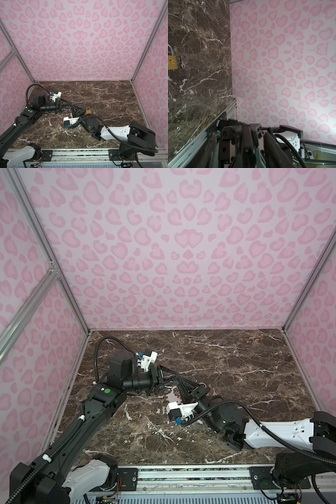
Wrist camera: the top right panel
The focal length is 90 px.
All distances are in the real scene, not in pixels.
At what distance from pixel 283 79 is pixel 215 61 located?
20.11 inches

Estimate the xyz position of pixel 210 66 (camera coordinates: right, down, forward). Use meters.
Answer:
(-0.214, -0.082, 0.455)

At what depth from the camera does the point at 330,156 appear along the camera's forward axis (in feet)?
2.496

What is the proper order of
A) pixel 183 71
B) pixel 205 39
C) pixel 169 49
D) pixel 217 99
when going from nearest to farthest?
pixel 169 49 < pixel 183 71 < pixel 205 39 < pixel 217 99

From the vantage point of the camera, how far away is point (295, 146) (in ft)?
1.086

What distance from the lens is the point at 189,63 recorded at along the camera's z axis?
0.332m

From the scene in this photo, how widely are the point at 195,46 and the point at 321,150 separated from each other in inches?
39.47

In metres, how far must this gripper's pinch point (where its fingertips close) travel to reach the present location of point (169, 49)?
0.324

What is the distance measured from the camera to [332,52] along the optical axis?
66.5cm

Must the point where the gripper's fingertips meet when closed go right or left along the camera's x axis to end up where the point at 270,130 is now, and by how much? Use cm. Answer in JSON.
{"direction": "right", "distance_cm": 5.0}

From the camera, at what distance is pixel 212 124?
0.478 meters

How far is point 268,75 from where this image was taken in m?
0.764

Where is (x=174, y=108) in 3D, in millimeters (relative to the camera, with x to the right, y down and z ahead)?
(-254, 75, 276)

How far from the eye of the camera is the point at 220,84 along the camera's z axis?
55.3 cm

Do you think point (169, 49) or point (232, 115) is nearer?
point (169, 49)

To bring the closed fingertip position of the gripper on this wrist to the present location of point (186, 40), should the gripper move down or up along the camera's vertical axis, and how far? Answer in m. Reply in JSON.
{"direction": "up", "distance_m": 0.199}

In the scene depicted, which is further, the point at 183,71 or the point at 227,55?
the point at 227,55

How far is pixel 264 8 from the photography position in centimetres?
68.2

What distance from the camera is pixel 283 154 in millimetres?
68

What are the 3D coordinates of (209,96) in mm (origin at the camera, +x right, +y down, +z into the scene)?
(-219, 62, 455)

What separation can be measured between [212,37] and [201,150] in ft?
1.692

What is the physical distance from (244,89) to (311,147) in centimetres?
63.4

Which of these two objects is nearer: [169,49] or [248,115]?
[169,49]

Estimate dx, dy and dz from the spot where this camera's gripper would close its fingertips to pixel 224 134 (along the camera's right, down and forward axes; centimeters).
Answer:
(-3.6, 3.6, 7.4)

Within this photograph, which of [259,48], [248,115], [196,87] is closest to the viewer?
[196,87]

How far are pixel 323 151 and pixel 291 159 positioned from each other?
2.380ft

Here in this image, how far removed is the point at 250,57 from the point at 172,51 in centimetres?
56.7
